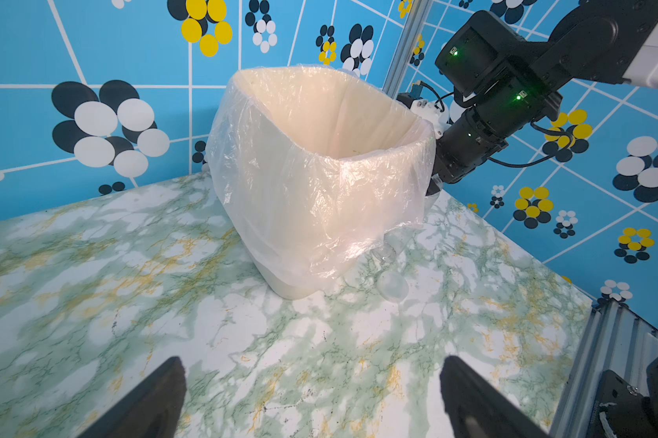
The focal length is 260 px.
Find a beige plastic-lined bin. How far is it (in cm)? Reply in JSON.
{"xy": [314, 177], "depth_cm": 23.3}
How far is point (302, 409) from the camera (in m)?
0.333
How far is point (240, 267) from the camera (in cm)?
45.3
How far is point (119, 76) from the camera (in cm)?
42.4
